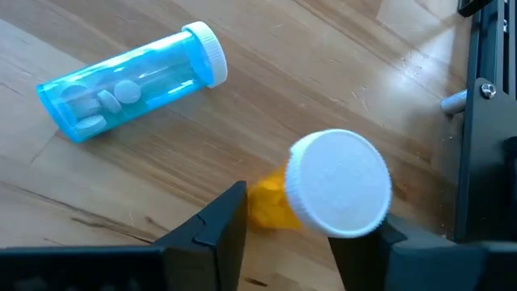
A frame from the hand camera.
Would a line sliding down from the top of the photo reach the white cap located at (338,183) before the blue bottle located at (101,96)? no
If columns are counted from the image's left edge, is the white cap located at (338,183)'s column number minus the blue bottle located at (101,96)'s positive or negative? positive
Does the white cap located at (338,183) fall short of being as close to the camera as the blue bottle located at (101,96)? no
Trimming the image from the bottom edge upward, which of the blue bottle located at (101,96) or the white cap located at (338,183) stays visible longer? the blue bottle
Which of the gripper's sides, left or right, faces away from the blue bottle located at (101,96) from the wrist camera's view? right
